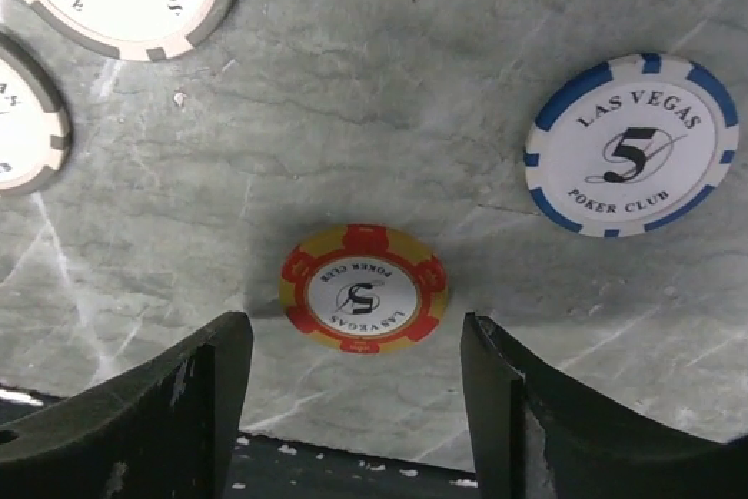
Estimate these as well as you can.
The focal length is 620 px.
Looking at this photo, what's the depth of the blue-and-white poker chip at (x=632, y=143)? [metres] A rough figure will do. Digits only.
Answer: 0.12
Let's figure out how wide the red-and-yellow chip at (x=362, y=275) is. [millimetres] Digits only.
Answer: 39
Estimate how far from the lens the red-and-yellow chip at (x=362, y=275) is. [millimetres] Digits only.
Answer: 144
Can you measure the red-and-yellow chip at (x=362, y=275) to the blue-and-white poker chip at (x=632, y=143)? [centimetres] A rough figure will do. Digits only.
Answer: 6
